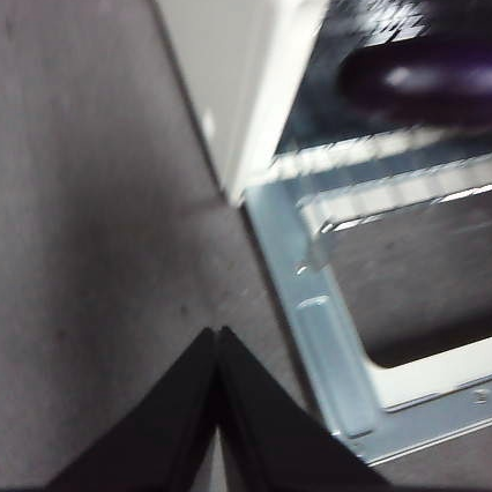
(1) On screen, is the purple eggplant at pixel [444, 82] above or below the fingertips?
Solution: The purple eggplant at pixel [444, 82] appears above the fingertips in the shot.
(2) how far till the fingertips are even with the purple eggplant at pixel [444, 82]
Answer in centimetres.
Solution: 16.7 centimetres from the fingertips.
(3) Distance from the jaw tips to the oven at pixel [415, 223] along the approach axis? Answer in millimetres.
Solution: That'd be 243 millimetres.
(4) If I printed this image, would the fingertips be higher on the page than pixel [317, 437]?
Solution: Yes.
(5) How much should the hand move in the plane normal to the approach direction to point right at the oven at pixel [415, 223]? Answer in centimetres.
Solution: You'd move 13.9 centimetres right and 6.5 centimetres down.
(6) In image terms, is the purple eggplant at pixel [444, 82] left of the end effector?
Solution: No
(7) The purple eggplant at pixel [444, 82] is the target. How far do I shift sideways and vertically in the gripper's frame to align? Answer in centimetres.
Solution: It's 11.3 centimetres right and 4.1 centimetres up.
